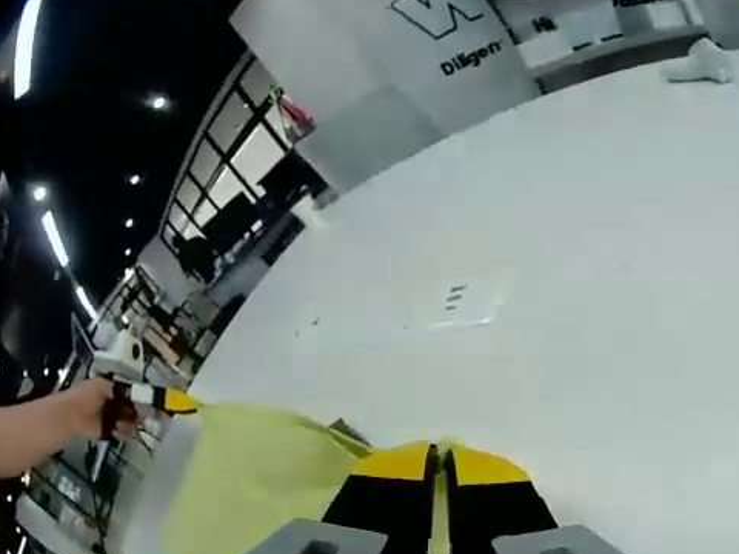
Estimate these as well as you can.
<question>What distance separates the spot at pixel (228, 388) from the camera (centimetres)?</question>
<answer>46.0 centimetres</answer>
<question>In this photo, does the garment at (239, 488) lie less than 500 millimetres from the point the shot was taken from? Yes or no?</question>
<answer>yes</answer>
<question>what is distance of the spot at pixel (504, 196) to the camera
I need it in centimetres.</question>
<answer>31.6 centimetres</answer>
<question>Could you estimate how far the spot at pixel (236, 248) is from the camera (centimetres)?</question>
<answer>274.1 centimetres</answer>
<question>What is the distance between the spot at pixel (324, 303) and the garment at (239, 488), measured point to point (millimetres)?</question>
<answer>253 millimetres</answer>
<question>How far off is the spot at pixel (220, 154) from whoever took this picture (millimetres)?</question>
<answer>4073 millimetres</answer>
